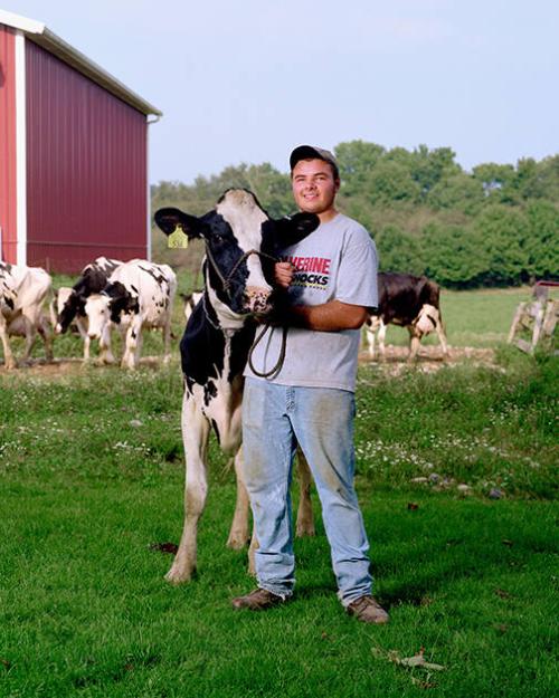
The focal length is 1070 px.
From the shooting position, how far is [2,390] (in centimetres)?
1337

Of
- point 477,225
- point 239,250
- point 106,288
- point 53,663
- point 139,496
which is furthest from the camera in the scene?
point 477,225

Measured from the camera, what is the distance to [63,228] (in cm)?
2577

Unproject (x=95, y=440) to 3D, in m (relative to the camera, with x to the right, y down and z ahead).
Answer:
(-1.83, 0.91, 10.66)

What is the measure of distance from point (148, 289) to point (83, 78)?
381 inches

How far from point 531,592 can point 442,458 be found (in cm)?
438

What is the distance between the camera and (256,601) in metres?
5.57

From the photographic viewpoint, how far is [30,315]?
63.0 feet

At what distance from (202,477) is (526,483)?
13.9 feet

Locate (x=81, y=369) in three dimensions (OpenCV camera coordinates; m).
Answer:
(-3.19, 0.32, 17.23)

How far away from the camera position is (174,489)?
920 cm

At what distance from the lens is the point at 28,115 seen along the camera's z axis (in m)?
23.9

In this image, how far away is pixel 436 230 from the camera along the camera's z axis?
7988 cm

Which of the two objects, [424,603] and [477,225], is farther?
[477,225]

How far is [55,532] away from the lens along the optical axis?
7.36m

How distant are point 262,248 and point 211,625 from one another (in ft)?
6.37

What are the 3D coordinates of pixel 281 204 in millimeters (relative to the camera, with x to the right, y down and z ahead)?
(113, -9740, 72312)

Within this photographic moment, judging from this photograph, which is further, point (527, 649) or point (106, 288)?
point (106, 288)

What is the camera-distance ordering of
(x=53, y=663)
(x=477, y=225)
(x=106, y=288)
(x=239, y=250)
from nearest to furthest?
(x=53, y=663) → (x=239, y=250) → (x=106, y=288) → (x=477, y=225)

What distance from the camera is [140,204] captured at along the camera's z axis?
30.3 meters

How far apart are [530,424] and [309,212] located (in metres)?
7.01

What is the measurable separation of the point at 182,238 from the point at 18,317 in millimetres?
13916
